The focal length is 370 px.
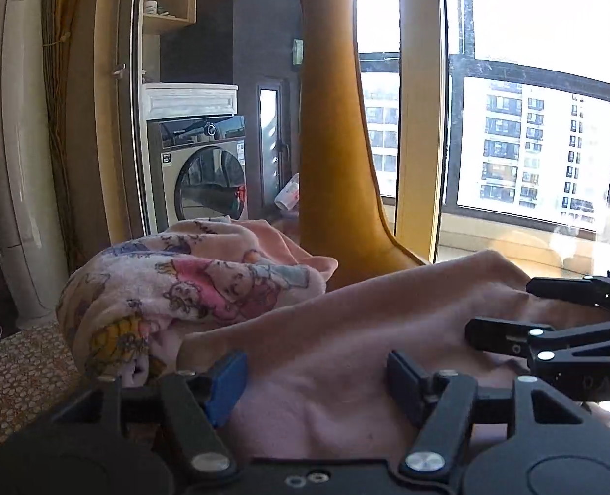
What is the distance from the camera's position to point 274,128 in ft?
7.482

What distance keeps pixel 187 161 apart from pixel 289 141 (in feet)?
3.453

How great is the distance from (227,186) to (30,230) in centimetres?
103.4

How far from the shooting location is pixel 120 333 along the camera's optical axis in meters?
0.206

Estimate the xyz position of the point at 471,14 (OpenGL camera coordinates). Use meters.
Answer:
(0.979, 1.433, -1.717)

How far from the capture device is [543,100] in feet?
5.686

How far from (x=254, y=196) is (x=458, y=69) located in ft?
4.807

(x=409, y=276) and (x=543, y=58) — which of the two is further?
(x=543, y=58)

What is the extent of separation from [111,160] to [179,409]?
142.4cm

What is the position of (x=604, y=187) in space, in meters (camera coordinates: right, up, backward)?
(1.898, 0.425, -1.731)

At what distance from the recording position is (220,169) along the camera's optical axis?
181.4 cm

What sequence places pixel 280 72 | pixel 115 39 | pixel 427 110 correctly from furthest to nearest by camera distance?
pixel 280 72 → pixel 115 39 → pixel 427 110

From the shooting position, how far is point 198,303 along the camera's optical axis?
0.237m

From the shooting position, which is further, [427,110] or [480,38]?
[480,38]

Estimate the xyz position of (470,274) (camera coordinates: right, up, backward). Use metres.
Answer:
(0.102, -0.016, -0.210)

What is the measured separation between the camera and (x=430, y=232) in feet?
2.632

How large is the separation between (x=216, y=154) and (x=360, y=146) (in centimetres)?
130.1

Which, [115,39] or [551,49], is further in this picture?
[551,49]

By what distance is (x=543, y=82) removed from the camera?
1689 millimetres

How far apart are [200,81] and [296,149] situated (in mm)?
894

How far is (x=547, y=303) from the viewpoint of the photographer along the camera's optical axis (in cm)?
20.3

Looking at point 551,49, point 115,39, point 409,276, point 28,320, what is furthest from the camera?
point 551,49

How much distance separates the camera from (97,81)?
3.650ft
